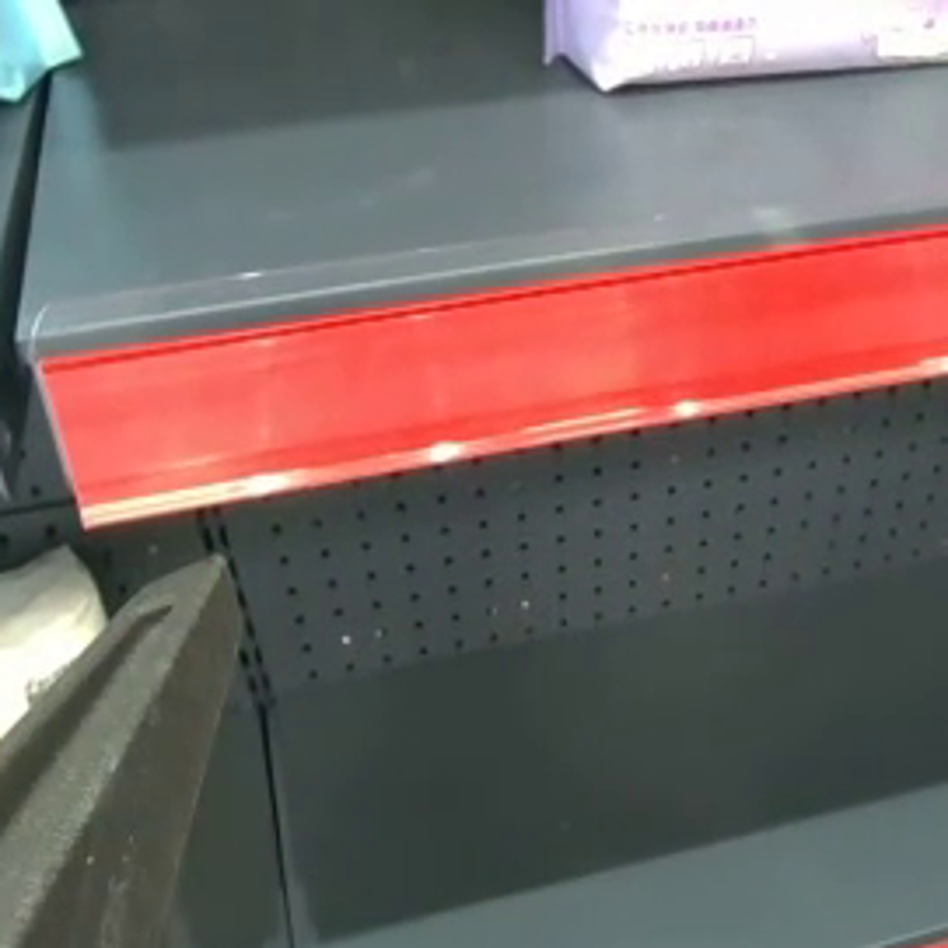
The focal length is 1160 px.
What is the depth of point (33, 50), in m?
0.402
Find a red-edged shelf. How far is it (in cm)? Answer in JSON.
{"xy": [883, 260], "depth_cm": 30.6}
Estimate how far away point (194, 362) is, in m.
0.271
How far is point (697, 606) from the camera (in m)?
0.819
